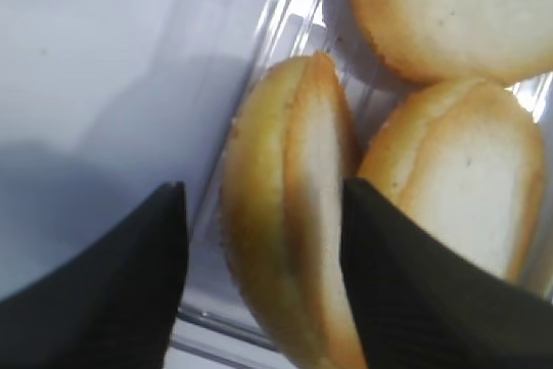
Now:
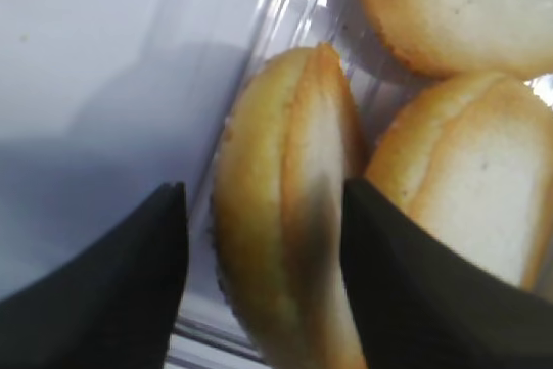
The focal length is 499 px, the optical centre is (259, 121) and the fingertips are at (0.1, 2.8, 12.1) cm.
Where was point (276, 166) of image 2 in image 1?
[279, 157]
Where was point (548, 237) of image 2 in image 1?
[531, 234]
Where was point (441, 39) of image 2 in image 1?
[427, 48]
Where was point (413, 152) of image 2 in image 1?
[402, 148]
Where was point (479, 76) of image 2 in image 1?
[463, 81]
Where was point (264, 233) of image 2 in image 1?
[269, 217]
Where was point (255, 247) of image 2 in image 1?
[261, 230]
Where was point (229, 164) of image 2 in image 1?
[237, 156]
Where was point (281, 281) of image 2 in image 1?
[283, 257]
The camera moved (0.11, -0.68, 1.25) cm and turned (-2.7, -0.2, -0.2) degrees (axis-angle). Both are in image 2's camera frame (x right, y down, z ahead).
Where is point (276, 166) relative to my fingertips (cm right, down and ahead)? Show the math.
Same point in image 1: (279, 157)
Lens distortion: small
Corrected for the turn = (279, 157) rotated by (2.7, 0.2, 0.2) degrees = (281, 134)
Disparity in y = 134 - 166 = -32 px
Pixels from centre = 134 - 121 = 13 px
Depth = (focal length * move down - pixels from centre * move ahead) / disparity = (499 * (-0.68) - 13 * 1.25) / (-32) = (-339.32 - 16.25) / (-32) = -355.57 / (-32) = 11.1 cm
Right of the camera = (x - centre x) * depth / focal length = (276 - 259) * 11.1 / 499 = 0.4 cm
Down from the camera = (y - centre y) * depth / focal length = (166 - 121) * 11.1 / 499 = 1.0 cm
Offset = (right, down, depth) - fingertips = (0.4, 1.0, 11.1) - (0.1, 2.8, 12.1) = (0.3, -1.8, -1.0) cm
Between the fingers? no
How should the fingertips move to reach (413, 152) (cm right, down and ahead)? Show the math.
Same point in image 1: (402, 148)
Lens distortion: small
Corrected for the turn = (402, 148) rotated by (2.7, 0.2, 0.2) degrees = (404, 125)
Disparity in y = 125 - 152 = -27 px
Pixels from centre = 125 - 121 = 4 px
Depth = (focal length * move down - pixels from centre * move ahead) / disparity = (499 * (-0.68) - 4 * 1.25) / (-27) = (-339.32 - 5) / (-27) = -344.32 / (-27) = 12.8 cm
Right of the camera = (x - centre x) * depth / focal length = (413 - 259) * 12.8 / 499 = 4.0 cm
Down from the camera = (y - centre y) * depth / focal length = (152 - 121) * 12.8 / 499 = 0.8 cm
Offset = (right, down, depth) - fingertips = (4.0, 0.8, 12.8) - (0.1, 2.8, 12.1) = (3.9, -2.0, 0.7) cm
Between the fingers? maybe
